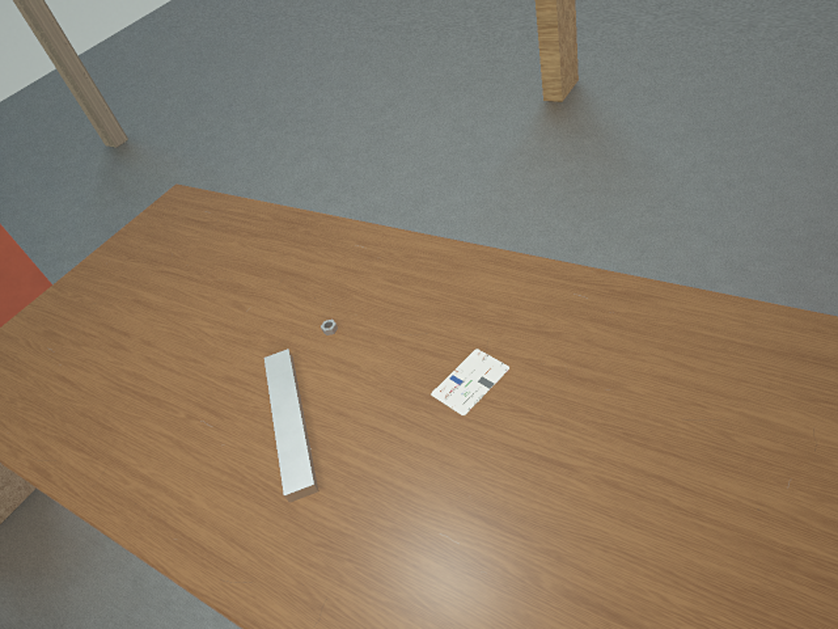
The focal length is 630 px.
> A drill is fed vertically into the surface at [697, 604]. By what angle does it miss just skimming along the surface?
90 deg
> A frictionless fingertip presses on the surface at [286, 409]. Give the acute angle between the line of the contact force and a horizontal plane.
90 deg
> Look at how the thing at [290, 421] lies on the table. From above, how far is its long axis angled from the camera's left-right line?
74 deg
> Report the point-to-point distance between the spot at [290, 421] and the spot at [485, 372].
24.0cm
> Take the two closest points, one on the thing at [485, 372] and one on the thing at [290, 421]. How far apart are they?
15.5cm
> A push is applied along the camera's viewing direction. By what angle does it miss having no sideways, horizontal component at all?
46 deg
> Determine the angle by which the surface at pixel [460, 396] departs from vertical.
90 deg
